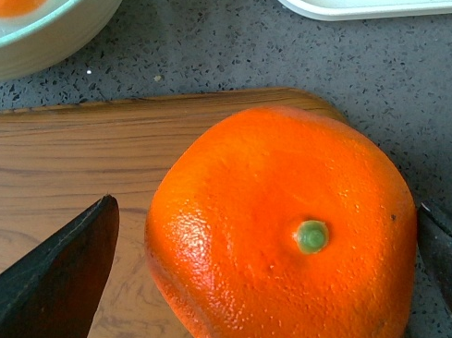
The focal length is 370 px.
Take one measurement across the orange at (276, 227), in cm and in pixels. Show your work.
Actual size ~ 6.7 cm
Opposite edges: (146, 227), (415, 227)
Apparent size = 415 - 146 = 269 px
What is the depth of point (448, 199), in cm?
16.3
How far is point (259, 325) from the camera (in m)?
0.077
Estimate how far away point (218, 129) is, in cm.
10.0
